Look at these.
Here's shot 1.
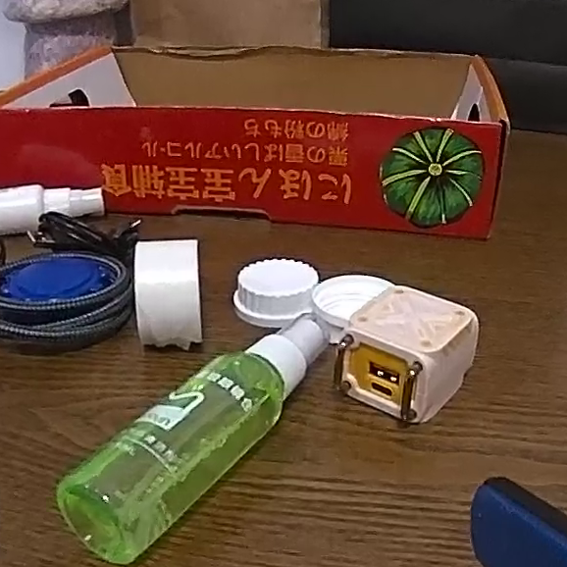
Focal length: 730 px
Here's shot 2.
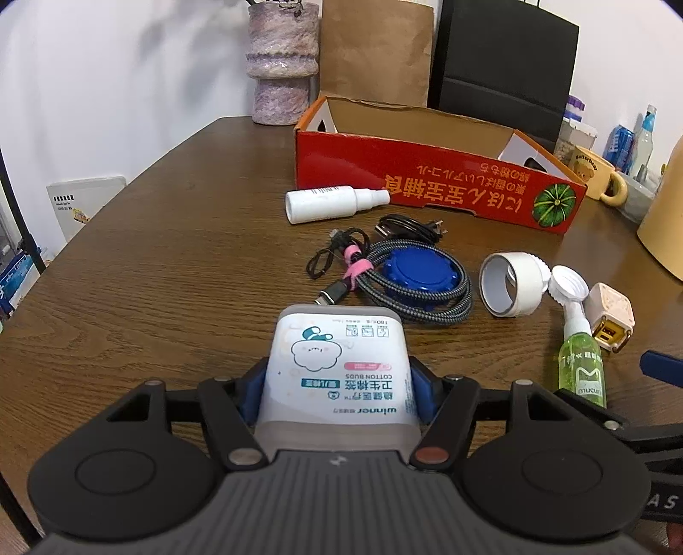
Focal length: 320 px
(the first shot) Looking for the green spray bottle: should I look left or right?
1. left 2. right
1. left
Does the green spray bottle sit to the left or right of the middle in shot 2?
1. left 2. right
2. right
